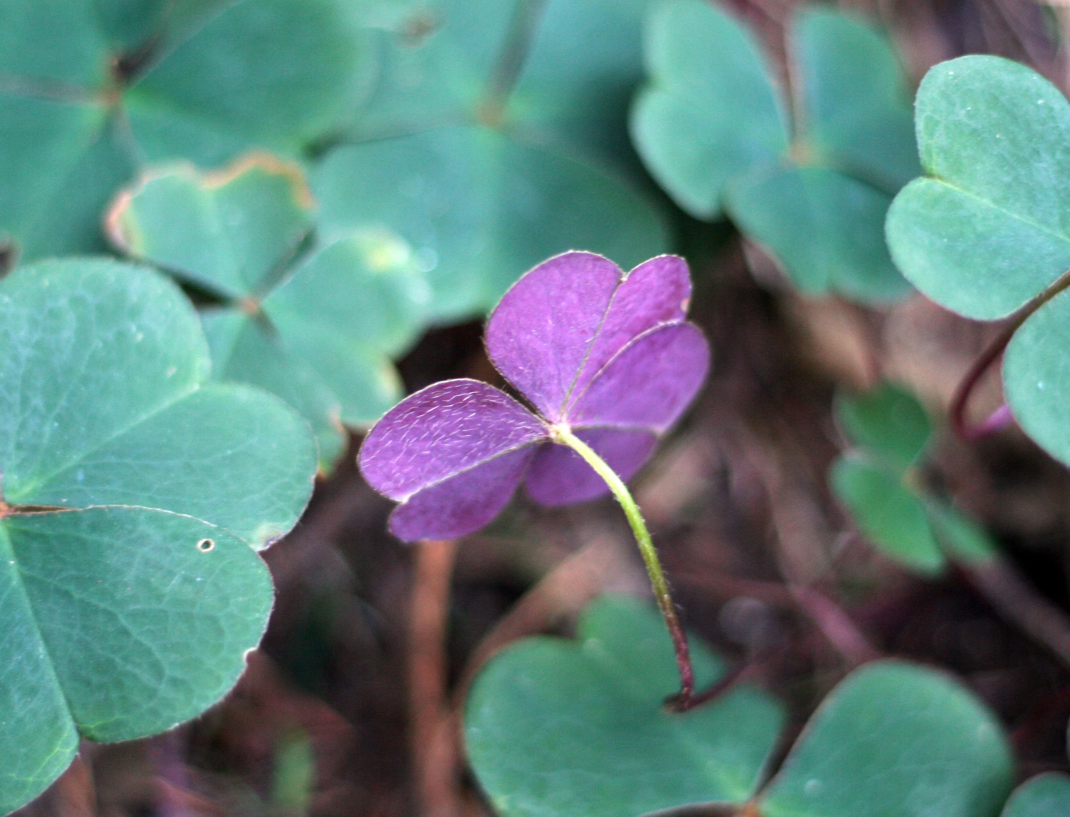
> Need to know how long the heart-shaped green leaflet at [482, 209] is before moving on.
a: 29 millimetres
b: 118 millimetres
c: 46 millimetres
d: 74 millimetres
a: 29 millimetres
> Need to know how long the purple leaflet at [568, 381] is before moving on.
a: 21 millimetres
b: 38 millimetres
a: 21 millimetres
